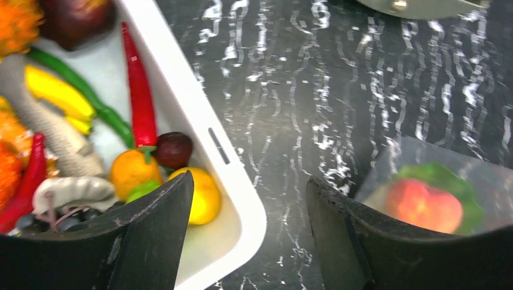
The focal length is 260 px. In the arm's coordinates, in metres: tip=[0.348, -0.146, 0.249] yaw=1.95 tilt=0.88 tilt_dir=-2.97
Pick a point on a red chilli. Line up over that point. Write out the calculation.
Red chilli: at (143, 111)
Going straight down, the gripper lands at: (227, 166)
Error right in the image ~ -0.089 m
Error up in the image ~ 0.061 m
Image right, in the arm's axes = (cos(yaw), sin(yaw)) = (cos(1.95), sin(1.95)) = (-0.370, 0.929)
Image up, in the arm's axes = (-sin(yaw), cos(yaw)) = (-0.929, -0.370)
Move = error right * image right + error up * image up = -0.089 * (-0.370, 0.929) + 0.061 * (-0.929, -0.370) = (-0.024, -0.105) m
New position = tip + move = (0.348, -0.146) + (-0.024, -0.105) = (0.324, -0.251) m
Distance to move = sqrt((-0.024)**2 + (-0.105)**2) = 0.108 m
Lined up to begin with (within 0.02 m)? 0.108 >= 0.02, so no
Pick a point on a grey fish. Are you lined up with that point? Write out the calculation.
Grey fish: at (79, 161)
Going straight down, the gripper lands at: (227, 166)
Error right in the image ~ -0.158 m
Error up in the image ~ 0.001 m
Image right, in the arm's axes = (cos(yaw), sin(yaw)) = (cos(1.95), sin(1.95)) = (-0.370, 0.929)
Image up, in the arm's axes = (-sin(yaw), cos(yaw)) = (-0.929, -0.370)
Move = error right * image right + error up * image up = -0.158 * (-0.370, 0.929) + 0.001 * (-0.929, -0.370) = (0.058, -0.147) m
New position = tip + move = (0.348, -0.146) + (0.058, -0.147) = (0.406, -0.293) m
Distance to move = sqrt(0.058**2 + (-0.147)**2) = 0.158 m
Lined up (within 0.02 m)? 0.158 >= 0.02, so no
